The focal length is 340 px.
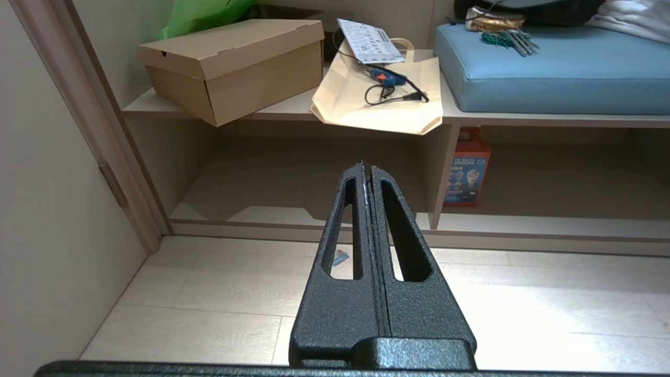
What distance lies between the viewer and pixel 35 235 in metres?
0.645

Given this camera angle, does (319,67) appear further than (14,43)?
Yes

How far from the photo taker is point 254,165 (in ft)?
3.956

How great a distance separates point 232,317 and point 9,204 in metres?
0.495

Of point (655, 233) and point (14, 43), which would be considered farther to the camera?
point (655, 233)

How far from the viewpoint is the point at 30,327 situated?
2.101 feet

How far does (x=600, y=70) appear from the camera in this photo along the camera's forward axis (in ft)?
2.293

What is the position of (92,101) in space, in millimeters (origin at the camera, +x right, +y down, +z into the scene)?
(-542, -199, 737)

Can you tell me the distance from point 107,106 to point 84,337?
0.536m

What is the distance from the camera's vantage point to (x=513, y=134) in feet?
4.161

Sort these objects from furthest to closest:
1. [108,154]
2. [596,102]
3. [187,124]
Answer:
[187,124]
[108,154]
[596,102]

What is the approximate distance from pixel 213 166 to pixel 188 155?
0.111m

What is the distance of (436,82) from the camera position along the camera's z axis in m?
0.859

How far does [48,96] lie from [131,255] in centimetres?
44.4

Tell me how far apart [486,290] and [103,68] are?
106.0 cm

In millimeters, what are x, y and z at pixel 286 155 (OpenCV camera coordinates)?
(-185, -132, 1242)

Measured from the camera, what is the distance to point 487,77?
71.1 centimetres

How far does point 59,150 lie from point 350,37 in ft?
2.422

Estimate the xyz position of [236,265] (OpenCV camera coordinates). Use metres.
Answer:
(-0.284, 0.208, 0.951)

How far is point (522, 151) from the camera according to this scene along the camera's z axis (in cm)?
124.4

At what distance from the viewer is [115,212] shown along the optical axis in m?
0.850

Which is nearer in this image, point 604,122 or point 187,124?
point 604,122

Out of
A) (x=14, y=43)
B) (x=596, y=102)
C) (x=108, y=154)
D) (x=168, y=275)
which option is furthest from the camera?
(x=168, y=275)
